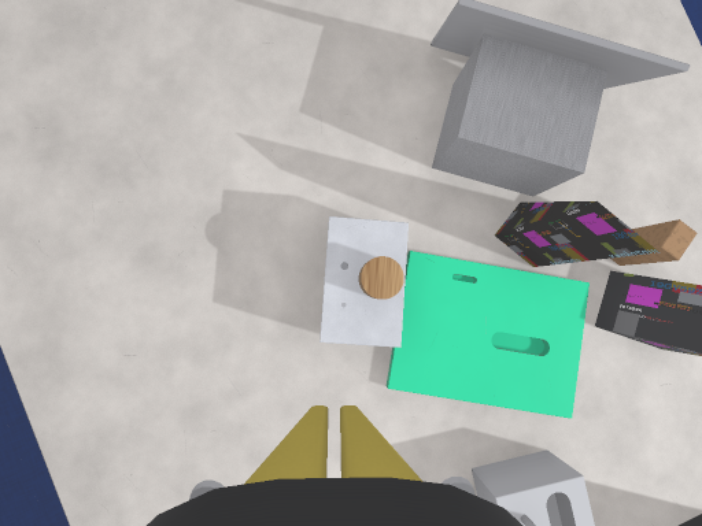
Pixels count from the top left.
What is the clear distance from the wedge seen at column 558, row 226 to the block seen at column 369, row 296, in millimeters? approx. 99 mm
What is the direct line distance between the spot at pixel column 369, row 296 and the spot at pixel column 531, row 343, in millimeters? approx. 185 mm
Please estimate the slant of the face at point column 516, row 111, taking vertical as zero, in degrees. approx. 90 degrees
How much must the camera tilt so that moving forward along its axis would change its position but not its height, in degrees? approx. 85 degrees
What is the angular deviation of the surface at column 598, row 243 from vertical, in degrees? approx. 0 degrees
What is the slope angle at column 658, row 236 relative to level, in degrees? approx. 89 degrees
